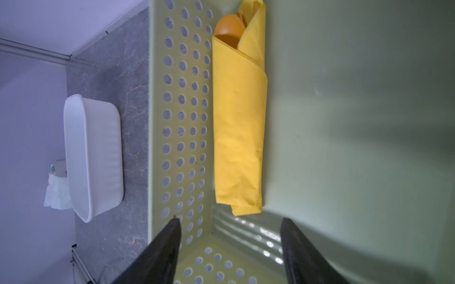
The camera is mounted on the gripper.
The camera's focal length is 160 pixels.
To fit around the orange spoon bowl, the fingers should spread 3 cm.
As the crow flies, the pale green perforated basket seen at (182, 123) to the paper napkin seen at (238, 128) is 6 cm.
